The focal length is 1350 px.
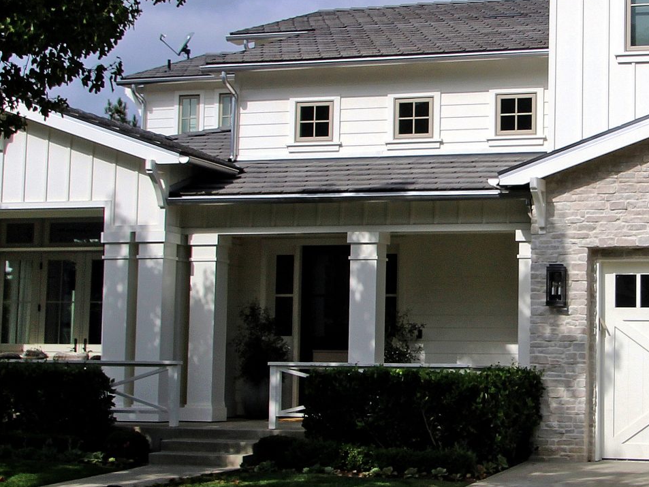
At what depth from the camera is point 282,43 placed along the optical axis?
22.2 m

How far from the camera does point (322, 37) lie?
22365 millimetres

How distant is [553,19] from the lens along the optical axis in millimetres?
18689

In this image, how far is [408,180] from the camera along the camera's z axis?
18919mm

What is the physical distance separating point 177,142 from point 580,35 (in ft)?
20.9

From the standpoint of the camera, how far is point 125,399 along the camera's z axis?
19157mm

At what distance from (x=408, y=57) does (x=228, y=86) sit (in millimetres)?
3180

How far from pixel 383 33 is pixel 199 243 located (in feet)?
16.4

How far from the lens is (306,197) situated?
62.2ft

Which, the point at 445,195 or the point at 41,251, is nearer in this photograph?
the point at 445,195

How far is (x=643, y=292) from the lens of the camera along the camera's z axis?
1645 centimetres

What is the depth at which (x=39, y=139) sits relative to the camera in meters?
20.3

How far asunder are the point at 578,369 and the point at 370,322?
11.1 feet

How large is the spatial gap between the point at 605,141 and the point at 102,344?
7.62 meters

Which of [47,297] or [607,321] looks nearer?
[607,321]

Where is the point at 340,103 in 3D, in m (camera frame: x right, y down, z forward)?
(0.26, -2.20, 21.35)

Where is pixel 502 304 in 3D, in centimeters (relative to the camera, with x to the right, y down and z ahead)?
(269, 93, 2031)

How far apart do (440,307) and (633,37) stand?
17.0 ft

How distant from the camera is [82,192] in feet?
66.2

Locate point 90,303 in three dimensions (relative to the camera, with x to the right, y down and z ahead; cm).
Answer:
(-371, 94, 2246)

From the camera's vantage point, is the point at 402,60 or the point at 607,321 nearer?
the point at 607,321
